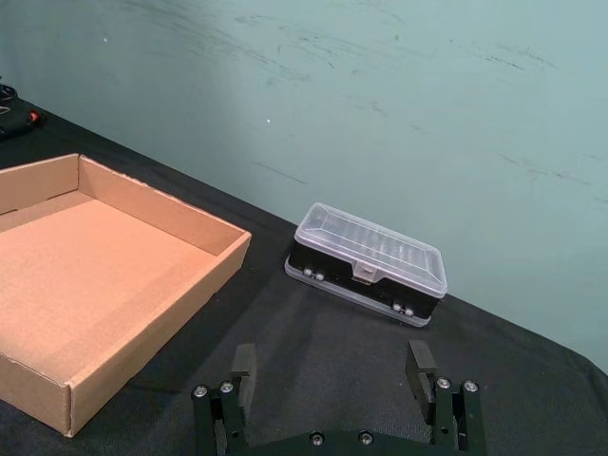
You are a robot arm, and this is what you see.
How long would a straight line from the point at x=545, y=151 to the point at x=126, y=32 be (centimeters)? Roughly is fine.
About 82cm.

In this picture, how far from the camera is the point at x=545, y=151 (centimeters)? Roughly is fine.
About 58cm.

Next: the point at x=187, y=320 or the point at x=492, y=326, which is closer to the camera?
The point at x=187, y=320.

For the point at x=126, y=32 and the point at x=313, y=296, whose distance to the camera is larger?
The point at x=126, y=32.

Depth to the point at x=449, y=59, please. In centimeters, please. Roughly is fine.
About 58cm.

